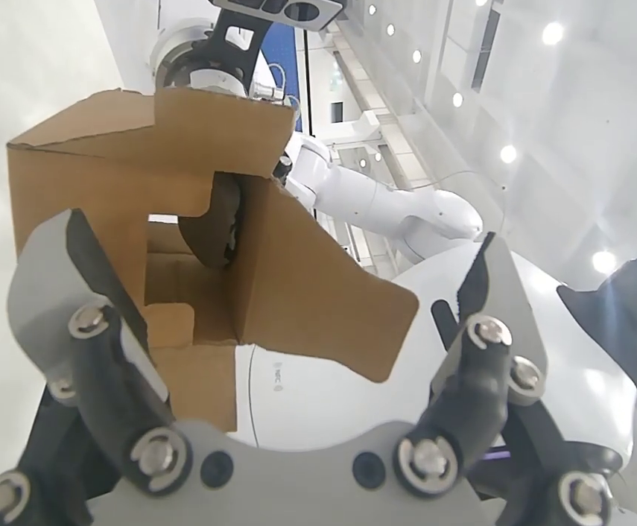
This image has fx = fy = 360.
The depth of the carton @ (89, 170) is 0.099 m.
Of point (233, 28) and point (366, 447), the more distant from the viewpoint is point (233, 28).
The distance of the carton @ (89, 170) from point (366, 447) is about 0.102 m.
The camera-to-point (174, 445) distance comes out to 0.060 m.
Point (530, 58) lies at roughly 4.094 m from the camera.
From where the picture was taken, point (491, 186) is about 5.140 m away.
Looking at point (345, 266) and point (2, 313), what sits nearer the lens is point (345, 266).
